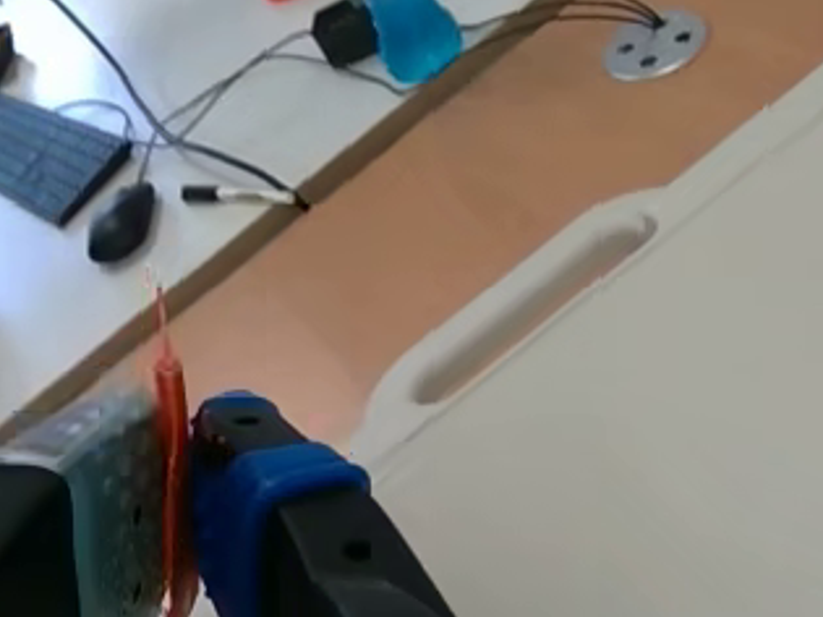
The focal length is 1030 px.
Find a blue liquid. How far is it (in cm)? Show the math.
Position in the image: (419, 40)
Edges: (380, 45), (441, 4)
Span in the image = √((441 - 380)² + (45 - 4)²) = 73 px
Actual span ≈ 6.1 cm
Depth = focal length × actual span / span in the image = 1030 × 6.1 / 73 = 86.1 cm
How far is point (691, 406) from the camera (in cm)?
30.2
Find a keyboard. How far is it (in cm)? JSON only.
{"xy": [48, 163], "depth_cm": 112.4}
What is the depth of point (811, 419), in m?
0.281
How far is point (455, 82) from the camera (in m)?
0.868
